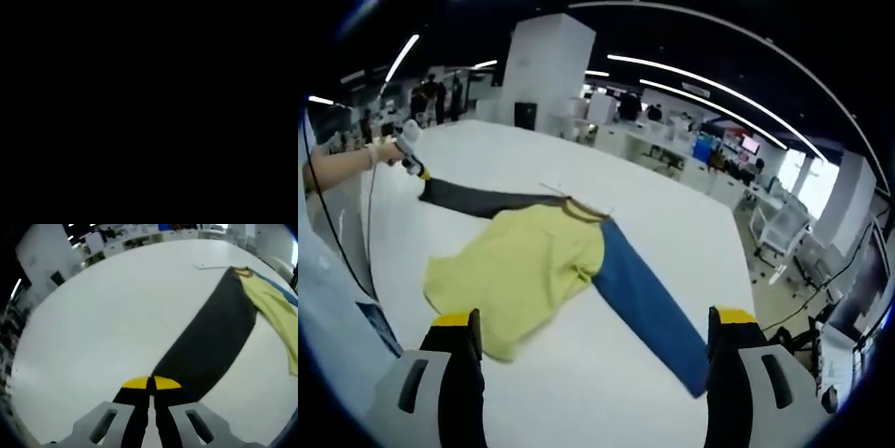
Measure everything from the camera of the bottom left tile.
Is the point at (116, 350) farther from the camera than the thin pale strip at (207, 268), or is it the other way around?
The more distant is the thin pale strip at (207, 268).
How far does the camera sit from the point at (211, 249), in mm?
Depth: 416 millimetres.
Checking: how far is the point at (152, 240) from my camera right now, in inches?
Close to 86.7 inches.
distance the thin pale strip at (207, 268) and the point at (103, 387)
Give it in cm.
I'd say 44.9 centimetres.
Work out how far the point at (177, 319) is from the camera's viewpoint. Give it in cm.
I'd estimate 20.5 centimetres.
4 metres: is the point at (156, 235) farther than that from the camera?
Nope.
